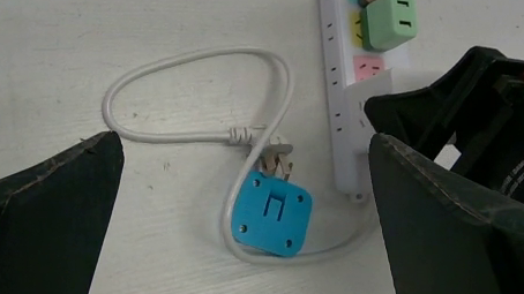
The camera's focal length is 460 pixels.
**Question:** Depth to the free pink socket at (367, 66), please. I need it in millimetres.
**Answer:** 403 mm

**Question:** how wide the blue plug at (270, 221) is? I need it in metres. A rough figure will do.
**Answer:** 0.06 m

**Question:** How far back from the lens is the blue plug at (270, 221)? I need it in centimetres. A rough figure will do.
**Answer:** 35 cm

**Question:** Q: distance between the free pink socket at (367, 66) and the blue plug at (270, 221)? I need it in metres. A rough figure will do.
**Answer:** 0.16 m

